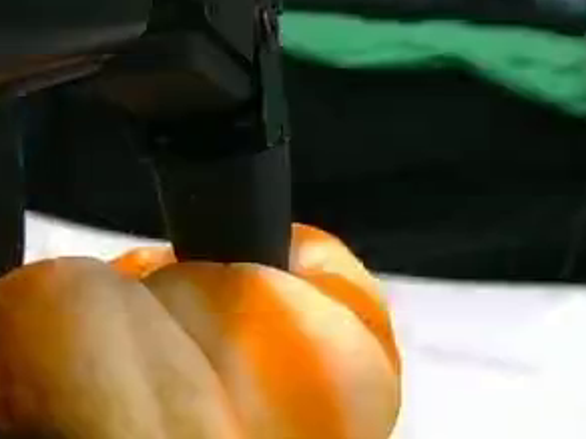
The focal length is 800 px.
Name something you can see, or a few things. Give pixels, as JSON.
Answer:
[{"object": "bread", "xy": [215, 397]}]

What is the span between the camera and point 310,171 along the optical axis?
0.645m

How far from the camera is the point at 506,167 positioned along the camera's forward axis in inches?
25.05

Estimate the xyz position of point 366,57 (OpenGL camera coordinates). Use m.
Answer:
(0.054, 0.124, -0.626)

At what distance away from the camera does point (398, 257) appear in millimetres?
651

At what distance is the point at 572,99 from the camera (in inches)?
24.23

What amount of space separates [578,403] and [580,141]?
32.7 centimetres

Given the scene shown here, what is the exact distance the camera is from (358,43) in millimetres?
662

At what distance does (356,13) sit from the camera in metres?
0.848

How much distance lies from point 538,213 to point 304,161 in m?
0.182

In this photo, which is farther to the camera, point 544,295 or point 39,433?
point 544,295

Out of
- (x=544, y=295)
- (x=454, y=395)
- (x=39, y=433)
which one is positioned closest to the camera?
(x=39, y=433)

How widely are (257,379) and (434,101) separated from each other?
21.03 inches

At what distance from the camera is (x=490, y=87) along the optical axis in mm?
627

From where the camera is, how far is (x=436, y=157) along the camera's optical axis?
64.0 cm

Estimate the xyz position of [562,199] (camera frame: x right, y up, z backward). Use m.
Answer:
(0.200, 0.014, -0.636)

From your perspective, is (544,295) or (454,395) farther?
(544,295)

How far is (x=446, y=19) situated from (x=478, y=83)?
24.8 cm
